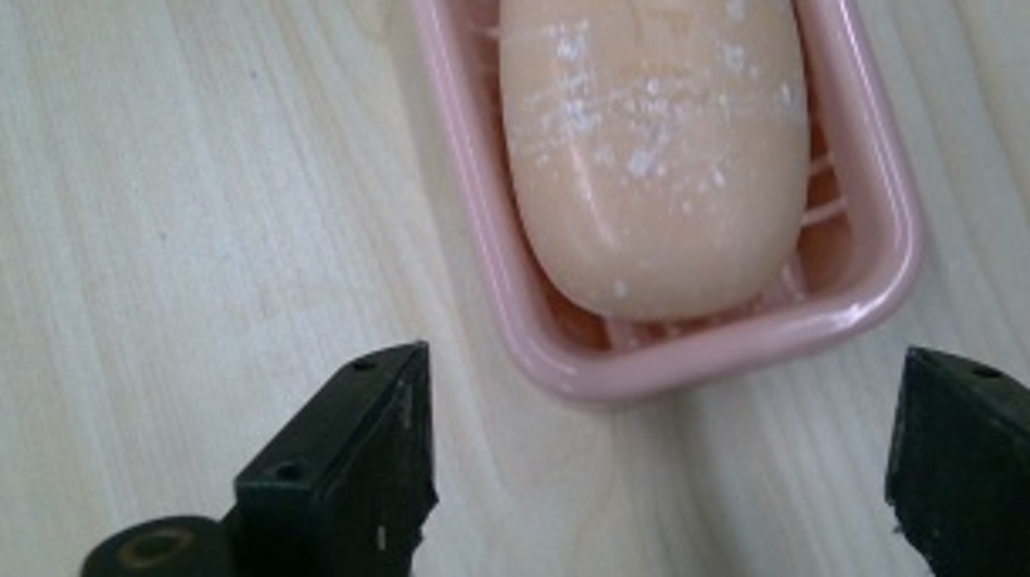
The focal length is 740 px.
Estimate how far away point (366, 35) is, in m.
0.181
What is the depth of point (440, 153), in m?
0.178
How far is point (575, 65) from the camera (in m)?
0.133
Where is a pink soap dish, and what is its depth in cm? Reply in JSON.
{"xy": [592, 359], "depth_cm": 14.0}
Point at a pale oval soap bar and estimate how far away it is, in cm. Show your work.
Pixel: (653, 69)
Endpoints: (508, 126), (805, 126)
Span in pixels = 805 - 508 = 297 px
Real span: about 5.5 cm
Distance = focal length * real span / span in pixels = 740 * 5.5 / 297 = 13.7 cm
